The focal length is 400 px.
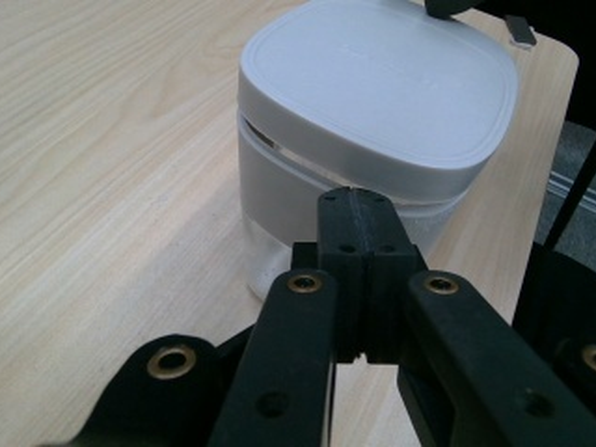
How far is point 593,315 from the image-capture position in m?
0.289

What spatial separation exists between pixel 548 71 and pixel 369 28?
0.293m

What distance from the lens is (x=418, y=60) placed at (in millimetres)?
128

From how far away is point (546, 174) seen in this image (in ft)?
0.876

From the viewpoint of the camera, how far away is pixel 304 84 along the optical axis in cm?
11.5

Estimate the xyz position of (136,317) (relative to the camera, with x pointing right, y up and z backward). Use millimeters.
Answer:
(-73, -43, -189)

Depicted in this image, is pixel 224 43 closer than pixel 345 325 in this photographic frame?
No

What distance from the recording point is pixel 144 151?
0.247 metres

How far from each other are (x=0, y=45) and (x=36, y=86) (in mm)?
55

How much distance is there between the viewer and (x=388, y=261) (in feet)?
0.267

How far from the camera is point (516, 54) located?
35.0cm

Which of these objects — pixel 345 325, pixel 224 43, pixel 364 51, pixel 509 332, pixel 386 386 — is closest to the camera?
pixel 509 332

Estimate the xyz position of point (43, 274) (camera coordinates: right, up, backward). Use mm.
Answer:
(-120, -24, -197)

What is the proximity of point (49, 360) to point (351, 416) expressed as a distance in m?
0.130

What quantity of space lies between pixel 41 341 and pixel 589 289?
365 mm

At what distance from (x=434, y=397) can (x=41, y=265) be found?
0.195 meters

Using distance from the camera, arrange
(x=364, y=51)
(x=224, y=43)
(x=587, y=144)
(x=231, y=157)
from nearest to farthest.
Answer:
(x=364, y=51), (x=231, y=157), (x=224, y=43), (x=587, y=144)

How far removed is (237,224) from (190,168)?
0.049 meters

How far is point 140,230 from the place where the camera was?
215 millimetres

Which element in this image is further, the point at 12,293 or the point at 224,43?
the point at 224,43

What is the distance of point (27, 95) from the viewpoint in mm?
265

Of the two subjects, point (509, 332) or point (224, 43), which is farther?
point (224, 43)

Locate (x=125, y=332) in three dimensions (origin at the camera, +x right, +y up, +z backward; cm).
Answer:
(-7.7, -4.9, -18.4)
